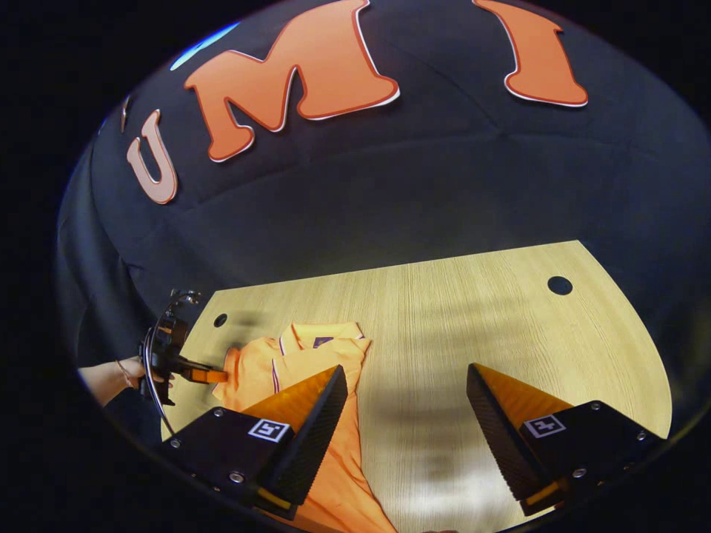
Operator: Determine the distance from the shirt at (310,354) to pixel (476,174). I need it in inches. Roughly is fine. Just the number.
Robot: 18
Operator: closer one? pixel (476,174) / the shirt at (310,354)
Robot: pixel (476,174)
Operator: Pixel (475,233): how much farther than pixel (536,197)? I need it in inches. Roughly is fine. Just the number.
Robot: 4
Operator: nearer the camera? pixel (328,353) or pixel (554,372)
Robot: pixel (554,372)
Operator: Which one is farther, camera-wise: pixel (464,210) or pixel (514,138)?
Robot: pixel (464,210)
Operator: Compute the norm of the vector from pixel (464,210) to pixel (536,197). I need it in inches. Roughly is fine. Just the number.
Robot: 6
